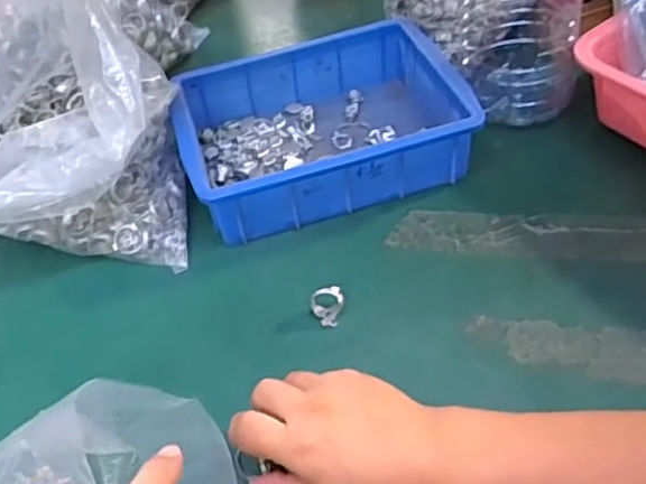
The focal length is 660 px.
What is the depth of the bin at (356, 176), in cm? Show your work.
Endpoints: (182, 168), (471, 89)
Real span ≈ 27.6 cm
Apparent span = √((471 - 182)² + (168 - 89)²) = 300 px
Distance from the camera = focal length · real span / apparent span = 660 · 27.6 / 300 = 60.7 cm
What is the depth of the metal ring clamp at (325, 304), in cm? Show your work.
Endpoints: (331, 285), (331, 328)
Real span ≈ 3.2 cm
Apparent span = 328 - 285 = 43 px
Distance from the camera = focal length · real span / apparent span = 660 · 3.2 / 43 = 49.1 cm
